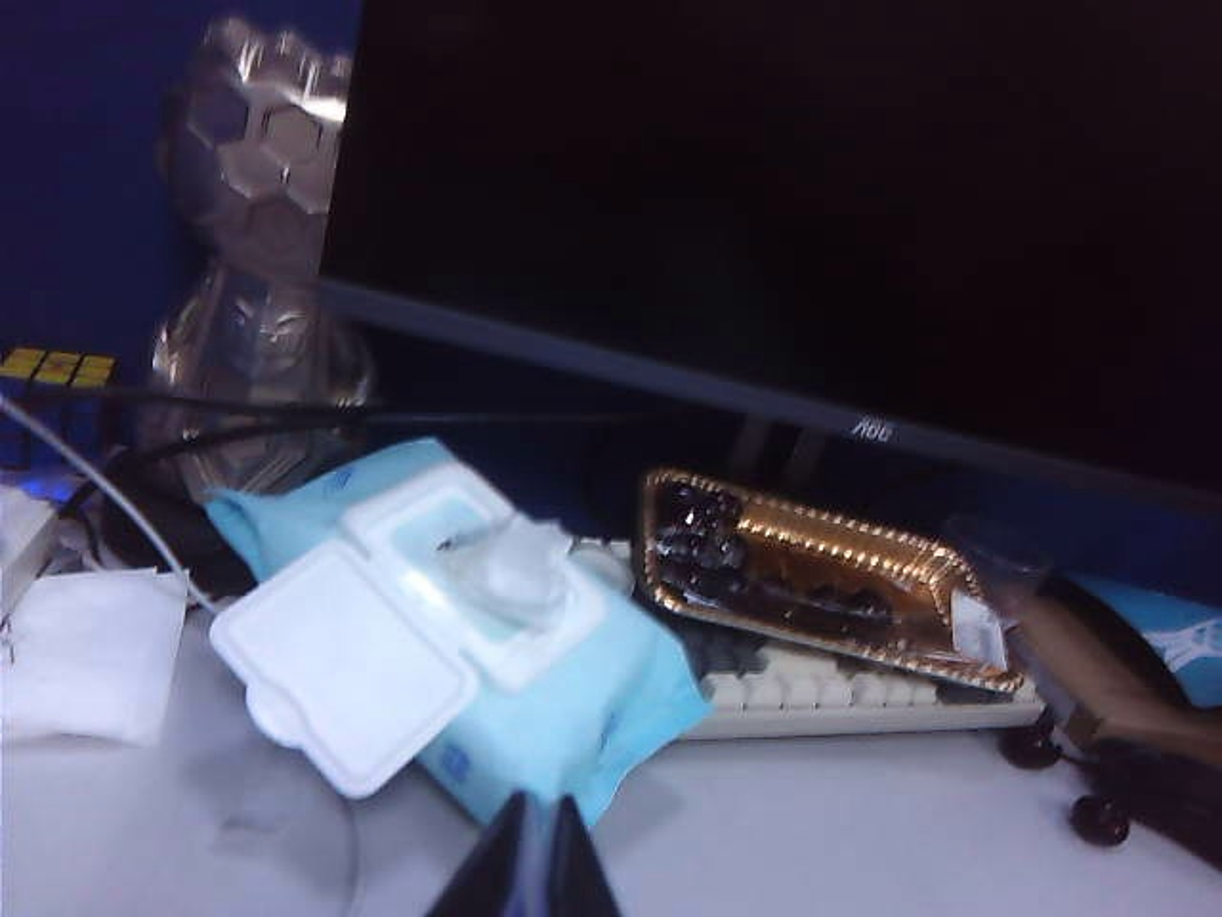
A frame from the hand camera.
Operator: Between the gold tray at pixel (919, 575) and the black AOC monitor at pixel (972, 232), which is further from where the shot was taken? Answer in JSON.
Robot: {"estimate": "gold tray"}
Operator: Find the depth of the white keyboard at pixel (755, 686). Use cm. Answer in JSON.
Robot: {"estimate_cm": 47.4}
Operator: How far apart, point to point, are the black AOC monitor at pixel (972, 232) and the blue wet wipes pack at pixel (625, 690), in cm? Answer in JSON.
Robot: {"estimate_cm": 29.3}
